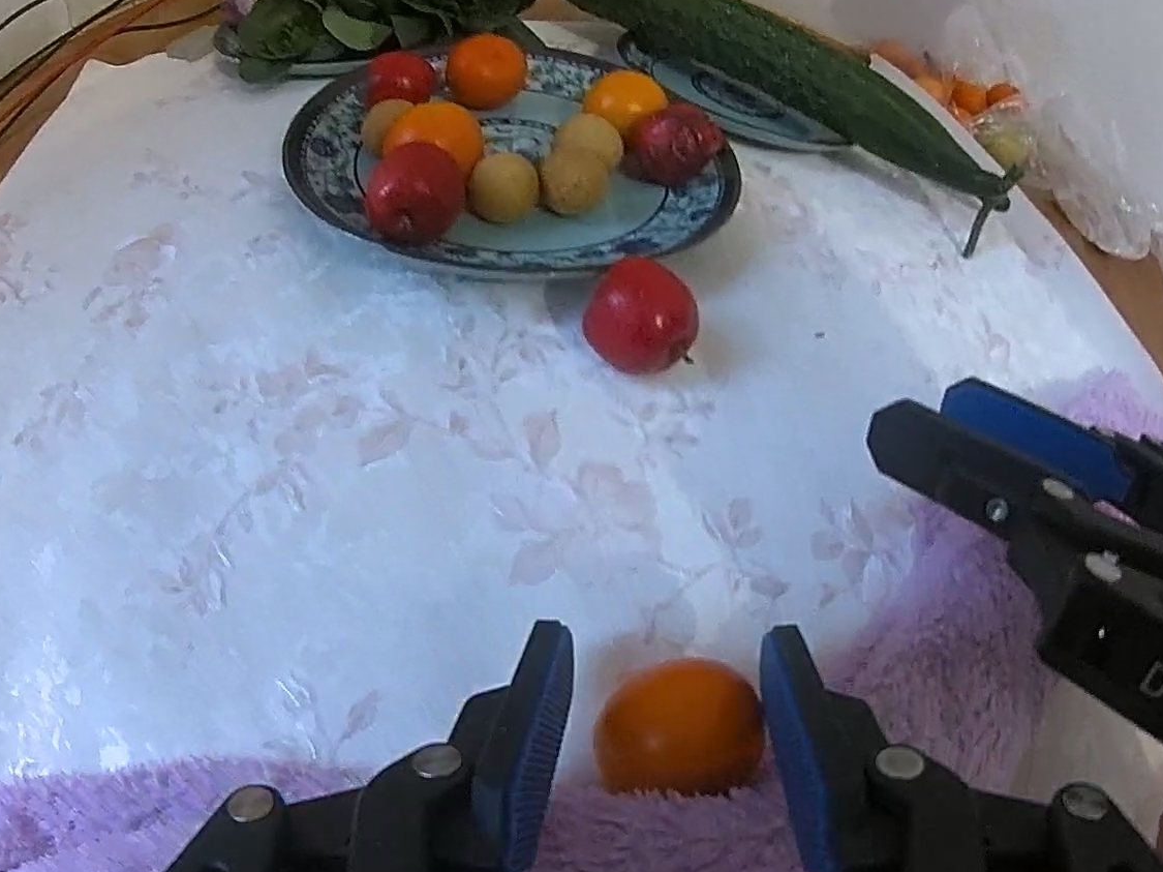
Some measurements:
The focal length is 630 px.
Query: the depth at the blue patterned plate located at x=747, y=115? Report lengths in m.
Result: approximately 0.296 meters
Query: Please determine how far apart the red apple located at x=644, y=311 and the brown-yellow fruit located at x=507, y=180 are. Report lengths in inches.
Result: approximately 2.8 inches
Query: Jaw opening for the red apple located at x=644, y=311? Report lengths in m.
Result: approximately 0.031 meters
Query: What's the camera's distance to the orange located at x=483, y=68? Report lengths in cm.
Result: approximately 21.4 centimeters
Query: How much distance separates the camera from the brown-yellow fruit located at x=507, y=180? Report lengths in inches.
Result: approximately 7.2 inches
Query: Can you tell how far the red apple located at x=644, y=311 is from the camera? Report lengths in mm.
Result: approximately 164 millimeters
